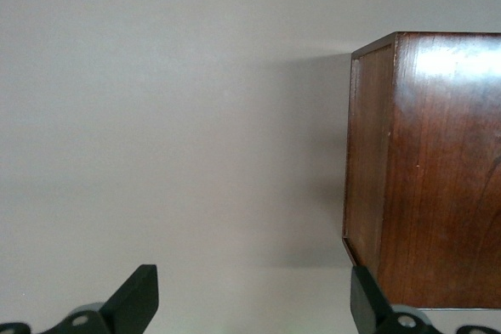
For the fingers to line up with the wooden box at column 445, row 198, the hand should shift 0.216 m to the right.
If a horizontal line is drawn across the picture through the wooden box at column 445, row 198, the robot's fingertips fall below it.
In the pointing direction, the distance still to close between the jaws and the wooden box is 0.233 m.
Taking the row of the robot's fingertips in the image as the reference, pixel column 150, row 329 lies below it.
